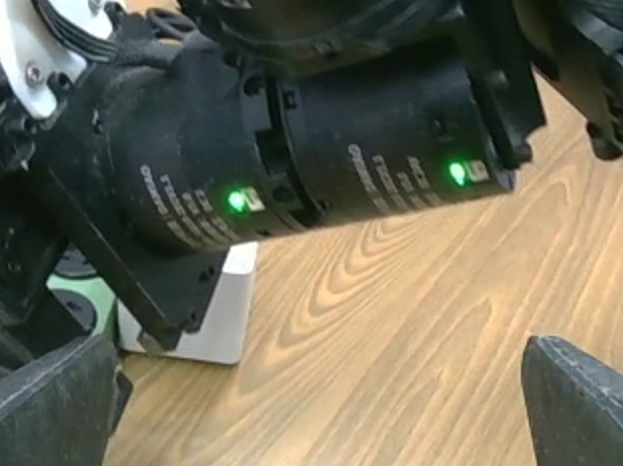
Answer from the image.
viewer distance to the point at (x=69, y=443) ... 12.8 cm
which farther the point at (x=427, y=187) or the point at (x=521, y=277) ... the point at (x=521, y=277)
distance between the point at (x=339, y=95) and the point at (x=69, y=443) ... 10.1 cm
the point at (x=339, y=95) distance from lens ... 18.7 cm
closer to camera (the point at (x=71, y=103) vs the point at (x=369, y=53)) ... the point at (x=369, y=53)
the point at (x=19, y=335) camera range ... 21.3 cm
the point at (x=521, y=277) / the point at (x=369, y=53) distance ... 32.8 cm
